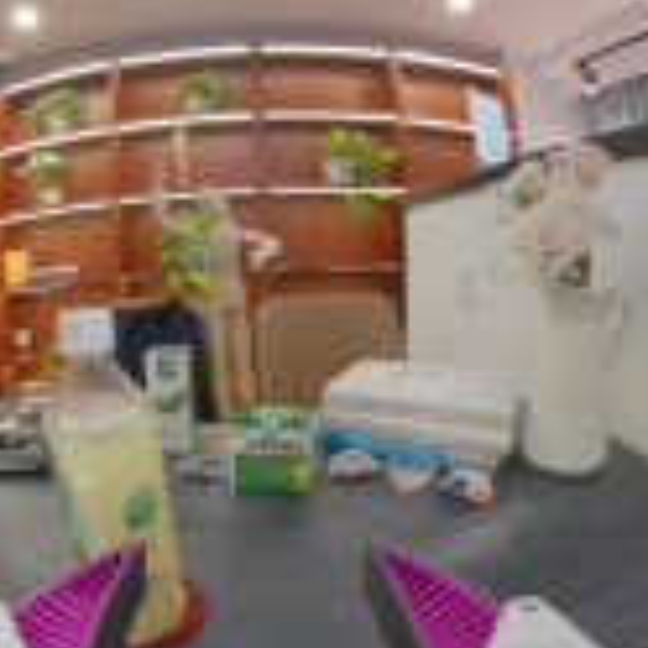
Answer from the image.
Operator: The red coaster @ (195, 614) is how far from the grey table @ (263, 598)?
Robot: 53 mm
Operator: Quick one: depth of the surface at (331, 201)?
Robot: 2525 mm
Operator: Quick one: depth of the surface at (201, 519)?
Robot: 393 mm
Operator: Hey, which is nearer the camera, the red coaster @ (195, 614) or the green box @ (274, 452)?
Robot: the red coaster
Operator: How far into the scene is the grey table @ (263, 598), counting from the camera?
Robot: 289 mm
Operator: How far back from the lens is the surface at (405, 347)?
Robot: 1398 mm
